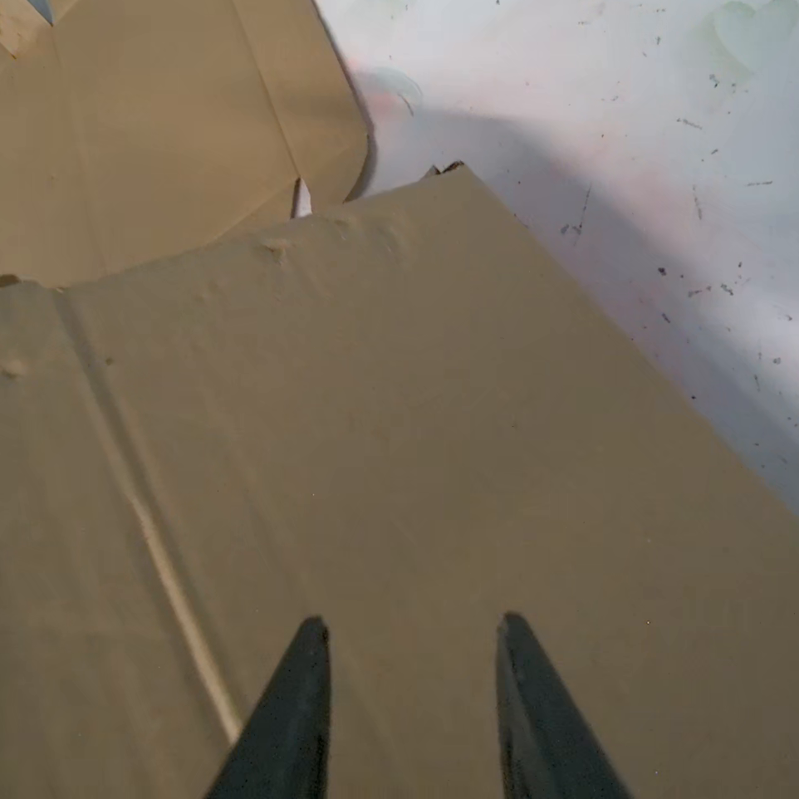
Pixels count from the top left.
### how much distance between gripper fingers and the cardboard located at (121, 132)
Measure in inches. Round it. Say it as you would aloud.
seventeen inches

